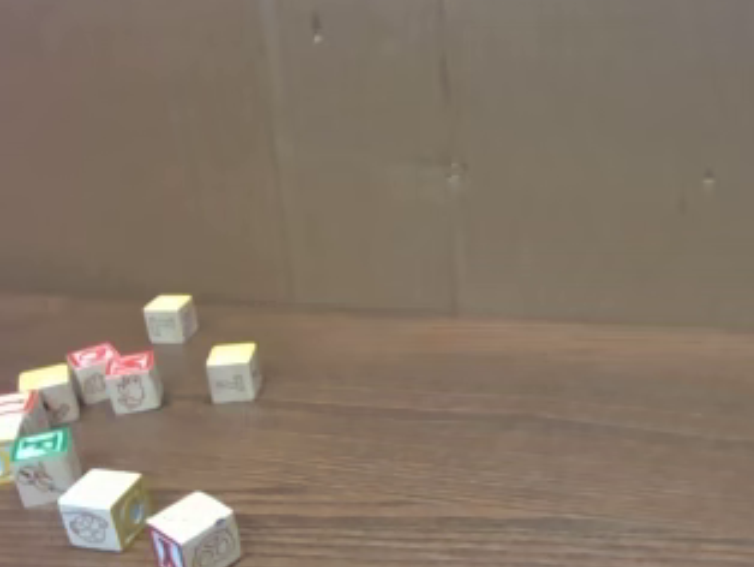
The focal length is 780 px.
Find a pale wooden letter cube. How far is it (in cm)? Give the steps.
Pixel: (195, 539)
Endpoints: (160, 562), (232, 514)
Size in the image = sqrt((232 - 160)^2 + (562 - 514)^2) = 87 px
Actual size: about 4.1 cm
Distance = focal length * actual size / size in the image = 780 * 4.1 / 87 = 36.8 cm
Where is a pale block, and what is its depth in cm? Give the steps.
Pixel: (46, 462)
Endpoints: (38, 432), (54, 503)
Size in the image = sqrt((54 - 38)^2 + (503 - 432)^2) = 73 px
Actual size: about 4.1 cm
Distance = focal length * actual size / size in the image = 780 * 4.1 / 73 = 43.8 cm
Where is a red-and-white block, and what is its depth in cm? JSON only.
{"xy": [130, 371], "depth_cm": 51.8}
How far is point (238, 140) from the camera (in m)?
0.64
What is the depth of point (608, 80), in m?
0.55
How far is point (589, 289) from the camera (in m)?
0.62
